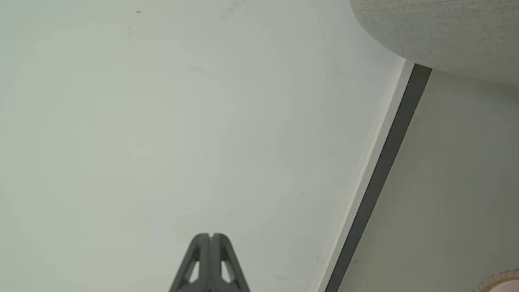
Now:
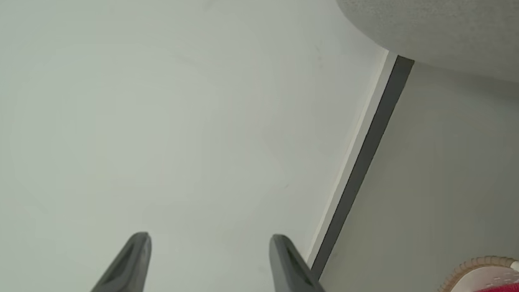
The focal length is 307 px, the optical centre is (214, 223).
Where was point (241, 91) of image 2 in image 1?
[257, 101]
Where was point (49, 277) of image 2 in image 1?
[71, 287]
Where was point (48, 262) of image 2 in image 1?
[70, 272]
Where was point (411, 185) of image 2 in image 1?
[433, 191]
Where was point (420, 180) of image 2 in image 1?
[443, 186]
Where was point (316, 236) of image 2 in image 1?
[335, 243]
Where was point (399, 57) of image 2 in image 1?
[417, 65]
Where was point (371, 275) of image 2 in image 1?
[393, 283]
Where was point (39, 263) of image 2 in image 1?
[61, 274]
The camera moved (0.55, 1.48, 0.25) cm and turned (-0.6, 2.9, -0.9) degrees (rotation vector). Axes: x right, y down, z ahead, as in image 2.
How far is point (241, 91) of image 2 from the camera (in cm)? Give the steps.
In image 1: (257, 101)
Lens distortion: small
Without the rotation = (257, 101) rotated by (0.6, -2.9, 0.9) degrees = (243, 99)
Disparity in y = 99 − 91 = 8 px, too small to triangulate
Estimated depth ≈ 62.7 cm
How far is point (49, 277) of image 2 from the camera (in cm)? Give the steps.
In image 1: (71, 287)
Lens distortion: small
Without the rotation = (71, 287) rotated by (0.6, -2.9, 0.9) degrees = (51, 283)
Disparity in y = 283 − 277 = 6 px, too small to triangulate
Estimated depth ≈ 83.3 cm
